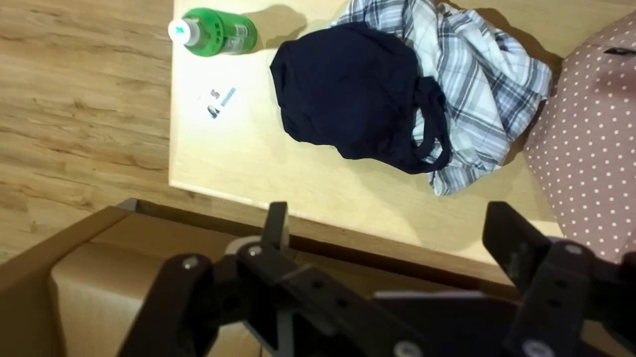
Along the viewing direction, how far away is the checked garment near (470,94)? -> About 52.9 centimeters.
Verify: width of the navy garment near (348,94) > 10 centimeters? -> Yes.
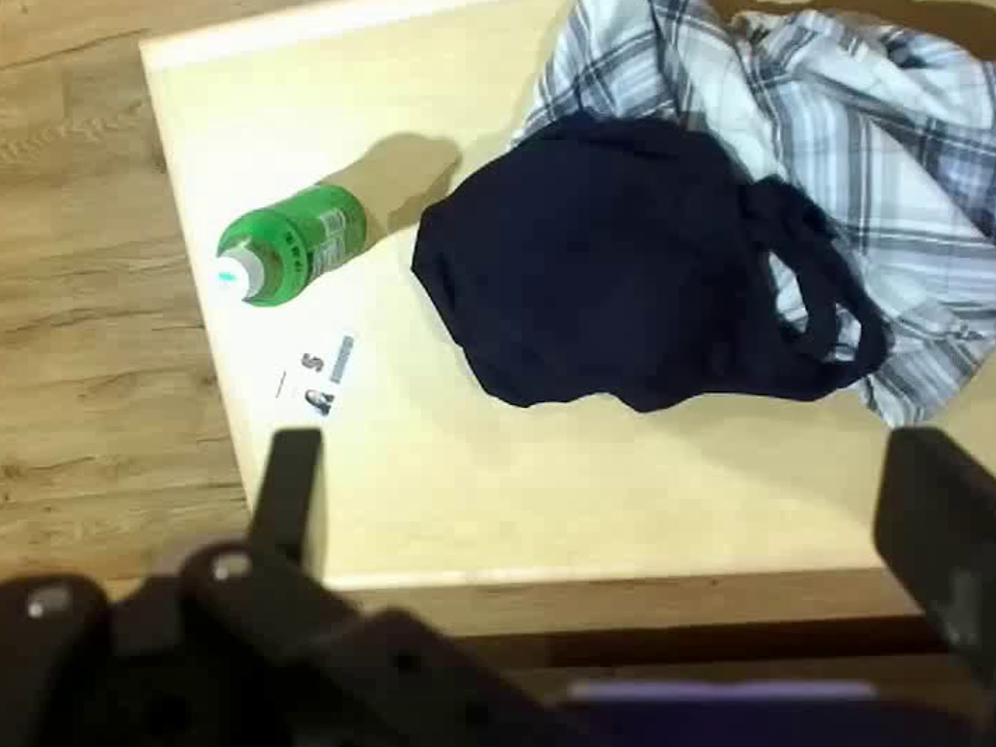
Along the viewing direction, how far away is the navy garment near (606,268)? -> About 73.1 centimeters.
